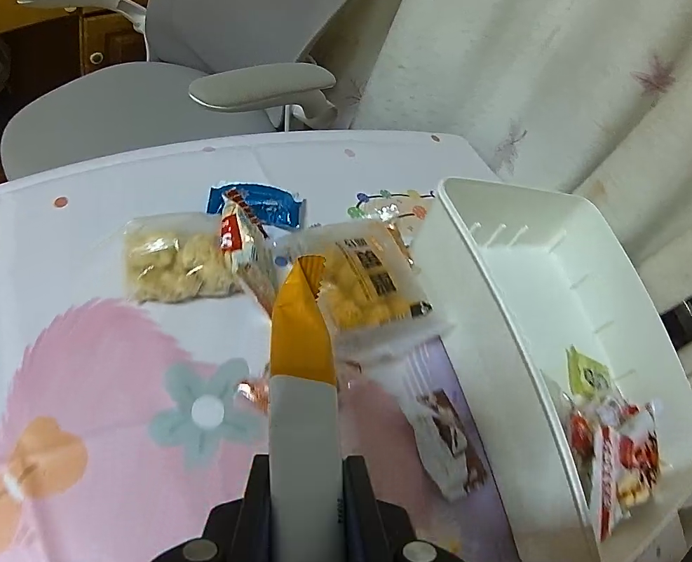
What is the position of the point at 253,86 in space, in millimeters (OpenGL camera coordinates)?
(-98, 226, -452)

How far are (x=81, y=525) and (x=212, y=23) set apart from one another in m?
0.79

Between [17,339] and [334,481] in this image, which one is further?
[17,339]

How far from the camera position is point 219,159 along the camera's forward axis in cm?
39.2

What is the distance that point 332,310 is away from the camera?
11.23 inches

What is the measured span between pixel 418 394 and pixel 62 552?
0.887ft

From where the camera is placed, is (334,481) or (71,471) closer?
(334,481)

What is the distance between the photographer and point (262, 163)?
1.331ft

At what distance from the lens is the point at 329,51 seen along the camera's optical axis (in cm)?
68.9

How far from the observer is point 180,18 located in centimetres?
68.9

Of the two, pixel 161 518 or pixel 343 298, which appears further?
pixel 343 298

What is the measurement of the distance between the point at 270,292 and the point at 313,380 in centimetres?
16.2

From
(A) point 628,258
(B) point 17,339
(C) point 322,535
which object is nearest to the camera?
(C) point 322,535

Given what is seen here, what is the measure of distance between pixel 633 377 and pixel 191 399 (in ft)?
1.46

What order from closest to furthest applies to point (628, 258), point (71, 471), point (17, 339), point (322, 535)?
point (322, 535), point (71, 471), point (17, 339), point (628, 258)

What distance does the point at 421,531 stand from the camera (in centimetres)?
25.4

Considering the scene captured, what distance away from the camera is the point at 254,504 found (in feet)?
0.28

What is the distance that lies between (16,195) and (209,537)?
1.211 ft

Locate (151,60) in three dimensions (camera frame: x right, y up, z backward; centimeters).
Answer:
(-41.7, 52.5, -82.3)

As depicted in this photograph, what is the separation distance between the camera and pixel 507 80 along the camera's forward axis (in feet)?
1.69

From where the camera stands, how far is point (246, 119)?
757mm

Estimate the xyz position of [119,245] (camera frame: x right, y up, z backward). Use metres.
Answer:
(-0.173, 0.033, -0.303)

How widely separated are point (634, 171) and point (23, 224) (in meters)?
0.58
